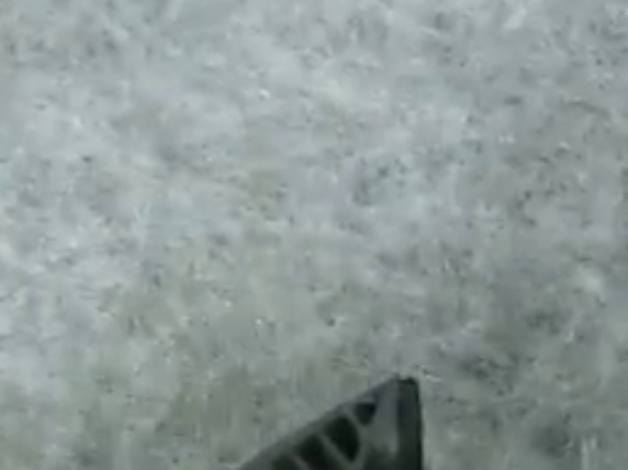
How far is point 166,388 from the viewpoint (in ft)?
0.579

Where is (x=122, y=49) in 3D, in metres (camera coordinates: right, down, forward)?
(-0.033, -0.032, 0.198)

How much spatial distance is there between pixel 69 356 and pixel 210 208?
0.032 meters

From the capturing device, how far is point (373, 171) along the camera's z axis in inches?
7.35

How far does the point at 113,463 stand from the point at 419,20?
9.1cm

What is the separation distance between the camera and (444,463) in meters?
0.169

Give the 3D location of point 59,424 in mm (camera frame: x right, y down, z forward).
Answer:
(-38, 29, 176)

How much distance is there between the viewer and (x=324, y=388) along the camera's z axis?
0.174 meters

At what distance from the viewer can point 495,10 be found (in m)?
0.196

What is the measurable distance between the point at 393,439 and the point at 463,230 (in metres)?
0.069

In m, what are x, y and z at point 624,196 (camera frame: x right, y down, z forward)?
(0.052, -0.007, 0.182)

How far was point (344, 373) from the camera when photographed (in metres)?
0.175

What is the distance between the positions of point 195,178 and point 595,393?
74mm

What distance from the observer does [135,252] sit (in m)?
0.185

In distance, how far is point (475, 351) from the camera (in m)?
0.174

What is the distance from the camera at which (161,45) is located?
0.198m

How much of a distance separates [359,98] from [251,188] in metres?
0.024
